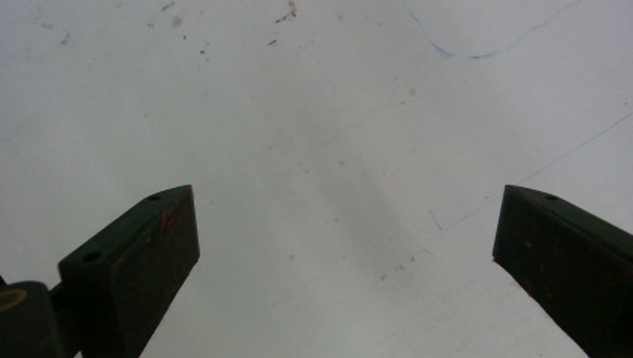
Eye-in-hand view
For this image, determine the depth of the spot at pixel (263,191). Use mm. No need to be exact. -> 260 mm
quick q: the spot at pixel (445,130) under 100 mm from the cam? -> no
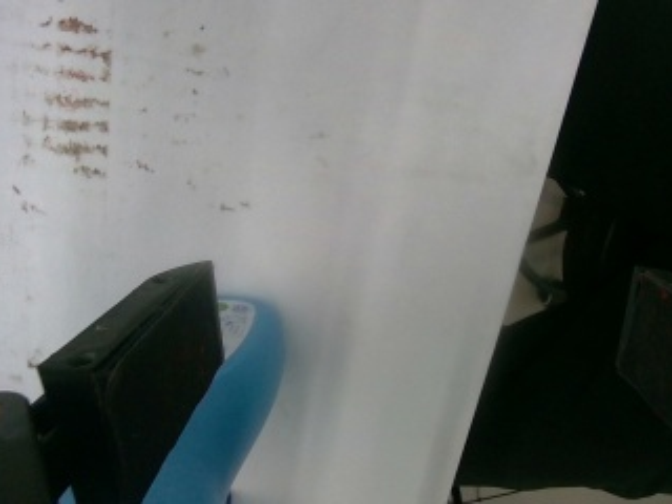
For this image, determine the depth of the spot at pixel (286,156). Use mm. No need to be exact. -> 254 mm
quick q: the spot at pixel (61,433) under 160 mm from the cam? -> yes
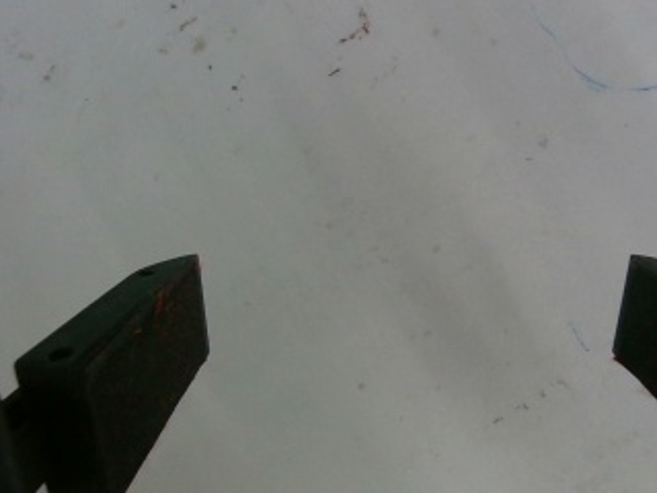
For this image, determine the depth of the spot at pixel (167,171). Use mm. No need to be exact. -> 261 mm
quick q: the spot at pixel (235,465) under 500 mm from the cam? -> yes
